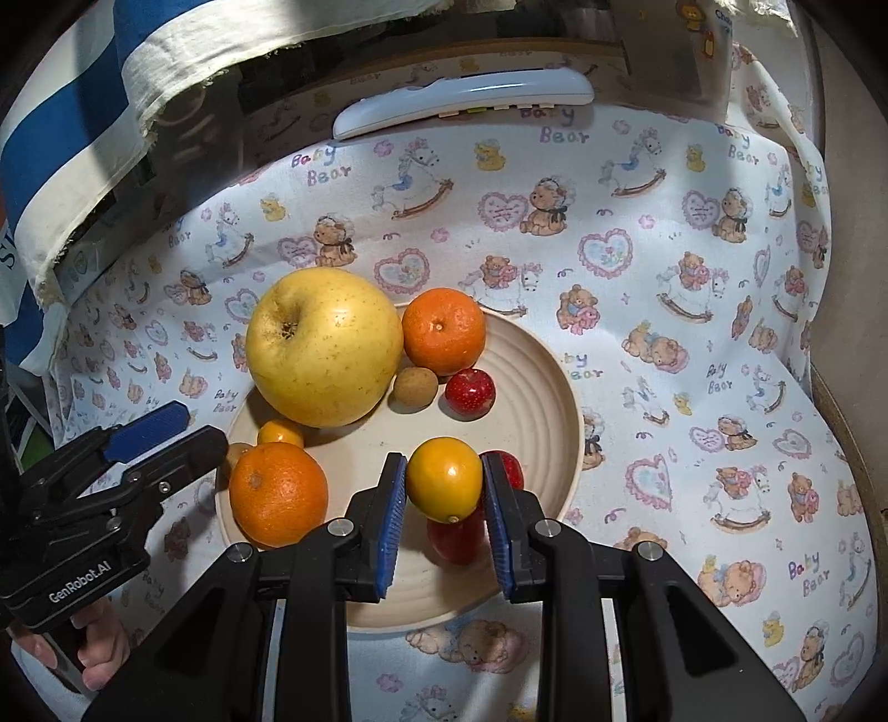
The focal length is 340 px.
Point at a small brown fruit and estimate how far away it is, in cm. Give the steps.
Location: (415, 390)
Edge pixels: (410, 407), (420, 367)
Apparent size = sqrt((420 - 410)**2 + (407 - 367)**2) = 41 px
Real size ~ 2.3 cm
Depth = focal length * real size / apparent size = 340 * 2.3 / 41 = 19.1 cm
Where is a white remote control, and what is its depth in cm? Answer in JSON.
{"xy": [459, 101], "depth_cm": 12.6}
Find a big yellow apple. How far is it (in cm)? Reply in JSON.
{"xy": [324, 347], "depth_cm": 14.1}
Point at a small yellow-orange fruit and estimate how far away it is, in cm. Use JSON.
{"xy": [445, 481], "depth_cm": 10.5}
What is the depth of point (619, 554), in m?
0.069
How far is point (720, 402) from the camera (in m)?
0.186
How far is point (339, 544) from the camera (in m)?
0.071
